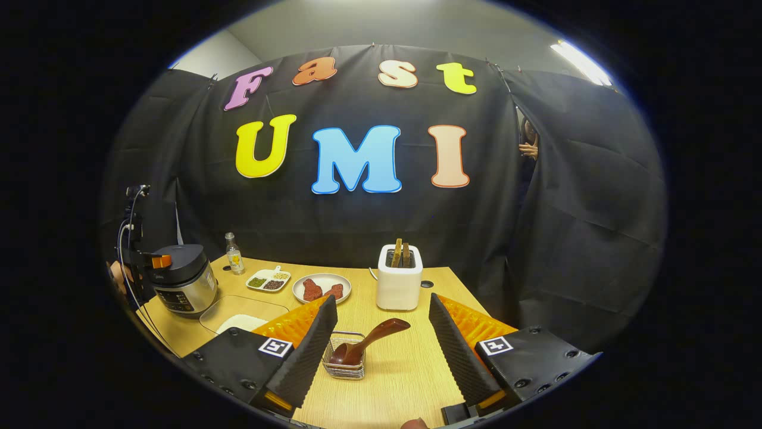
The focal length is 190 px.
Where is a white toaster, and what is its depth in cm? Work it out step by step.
Location: (400, 286)
Edge pixels: (377, 273), (421, 277)
Apparent size = √((421 − 377)² + (277 − 273)²) = 44 px
Actual size ≈ 10.6 cm
Distance from the camera = focal length × actual size ÷ apparent size = 190 × 10.6 ÷ 44 = 45.8 cm
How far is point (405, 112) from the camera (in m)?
0.72
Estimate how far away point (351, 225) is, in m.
0.81
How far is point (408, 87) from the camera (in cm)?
69.6
